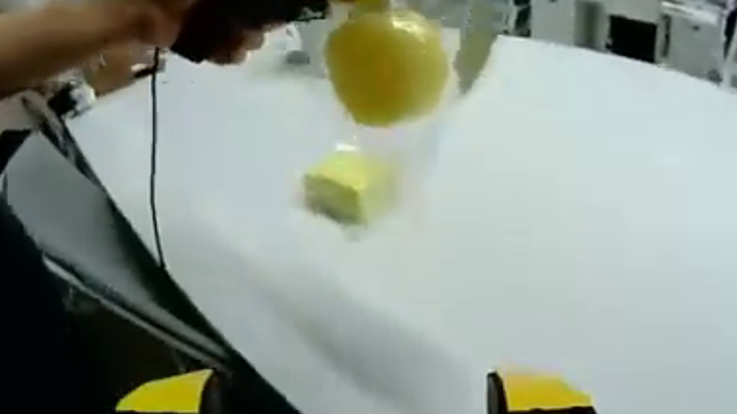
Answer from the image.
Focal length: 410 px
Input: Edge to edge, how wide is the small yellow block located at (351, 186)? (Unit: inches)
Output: Something like 4.0 inches.
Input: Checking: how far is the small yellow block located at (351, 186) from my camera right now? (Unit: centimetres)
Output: I'd estimate 42.3 centimetres.
